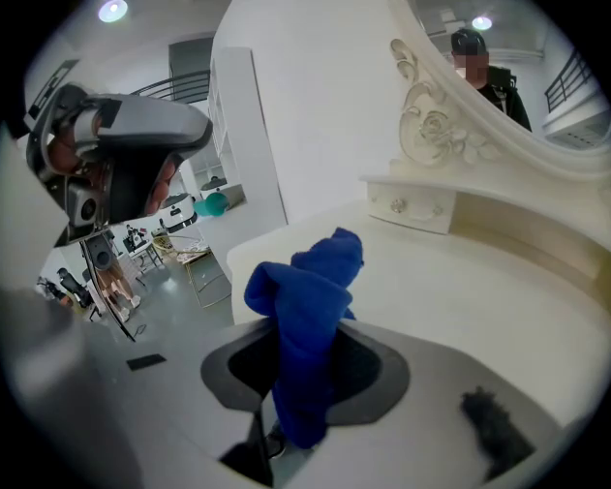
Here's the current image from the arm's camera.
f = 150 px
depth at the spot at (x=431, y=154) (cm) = 21.8
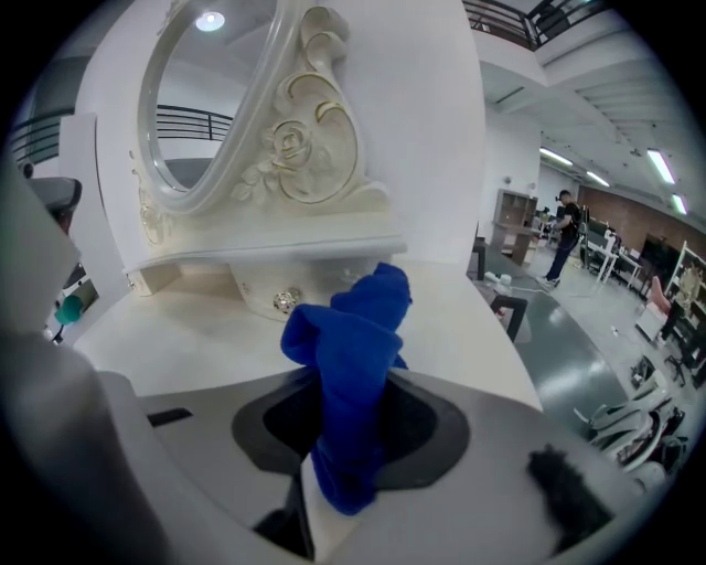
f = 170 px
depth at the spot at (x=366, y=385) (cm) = 7.2
